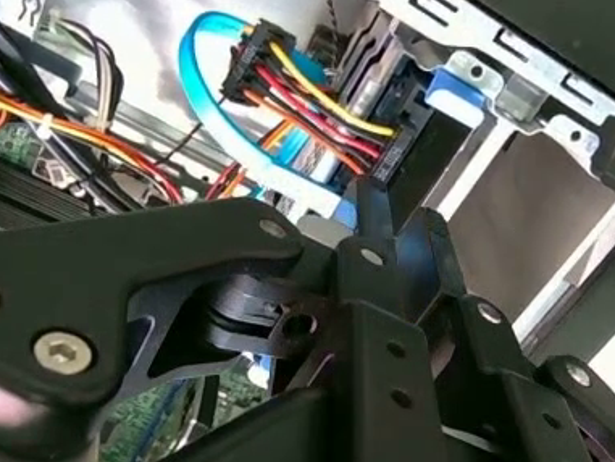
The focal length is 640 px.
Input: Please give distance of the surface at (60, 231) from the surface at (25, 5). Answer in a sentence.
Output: The surface at (60, 231) and the surface at (25, 5) sit about 21.8 centimeters from each other.
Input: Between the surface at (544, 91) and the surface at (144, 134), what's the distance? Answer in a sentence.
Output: Going straight from the surface at (544, 91) to the surface at (144, 134) covers 23.2 centimeters.
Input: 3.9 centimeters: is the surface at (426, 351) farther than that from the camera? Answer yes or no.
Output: yes
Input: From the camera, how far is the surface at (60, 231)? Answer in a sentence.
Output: In camera coordinates, the surface at (60, 231) has a depth of 8.8 centimeters.
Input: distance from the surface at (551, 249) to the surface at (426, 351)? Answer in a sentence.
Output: In the real scene, the surface at (551, 249) and the surface at (426, 351) are separated by 14.3 centimeters, point to point.
